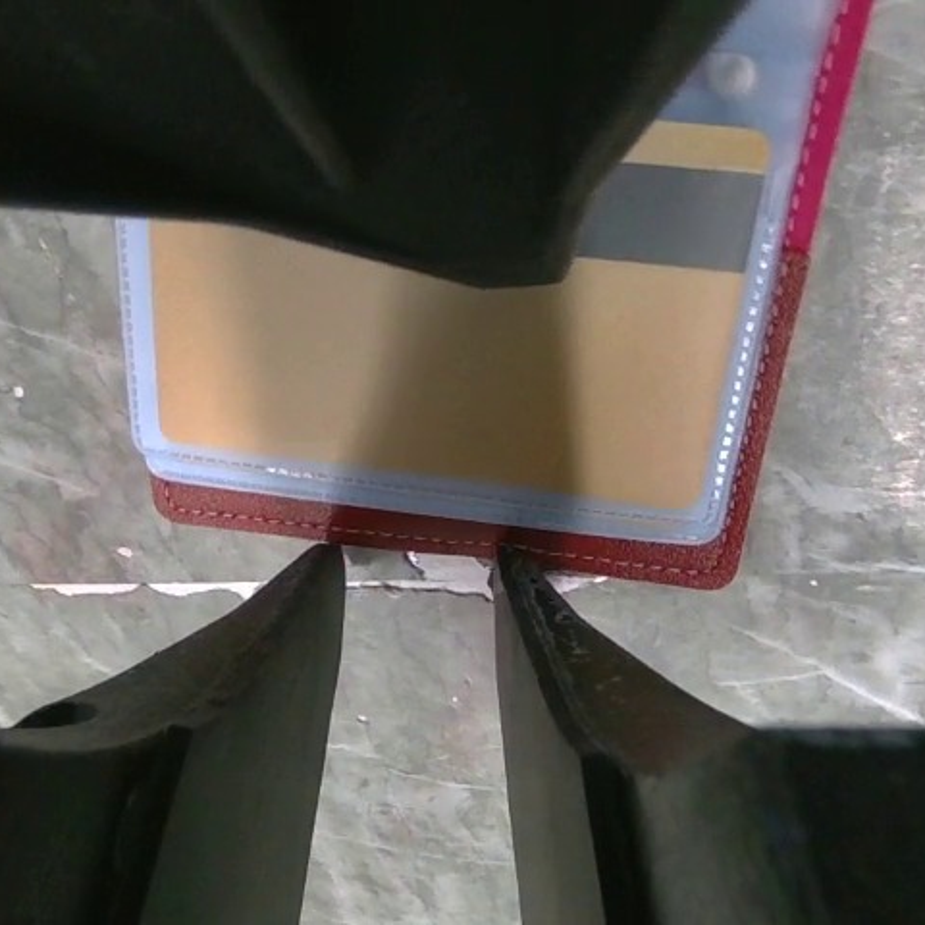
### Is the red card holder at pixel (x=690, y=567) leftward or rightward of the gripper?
Looks like right.

